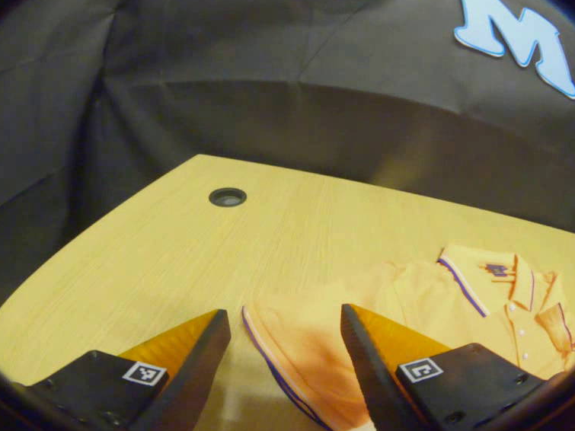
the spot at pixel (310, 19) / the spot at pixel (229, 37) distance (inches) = 6
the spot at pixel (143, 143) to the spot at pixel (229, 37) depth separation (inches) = 7
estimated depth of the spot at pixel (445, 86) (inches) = 12
